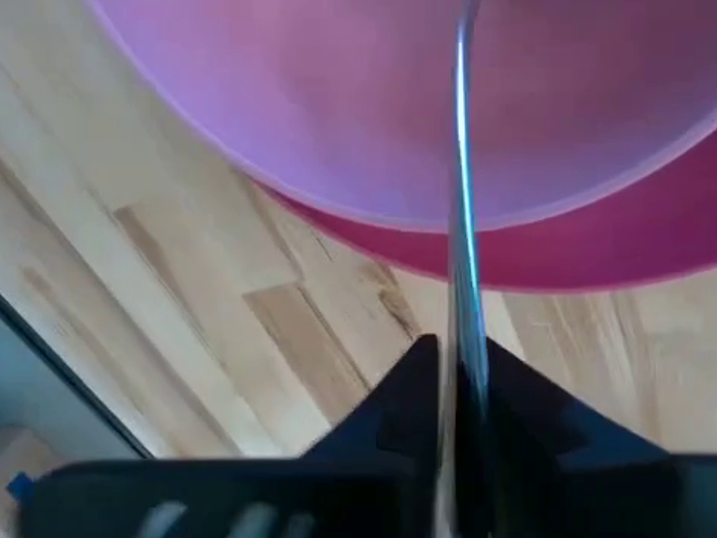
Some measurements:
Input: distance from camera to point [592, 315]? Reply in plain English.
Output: The depth of point [592, 315] is 0.204 metres.
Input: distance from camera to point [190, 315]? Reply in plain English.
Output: The depth of point [190, 315] is 0.295 metres.
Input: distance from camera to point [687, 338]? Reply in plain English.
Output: The depth of point [687, 338] is 0.195 metres.
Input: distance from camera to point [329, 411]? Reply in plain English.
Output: The depth of point [329, 411] is 0.305 metres.
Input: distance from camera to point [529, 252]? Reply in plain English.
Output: The depth of point [529, 252] is 0.164 metres.
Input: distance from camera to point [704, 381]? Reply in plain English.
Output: The depth of point [704, 381] is 0.204 metres.
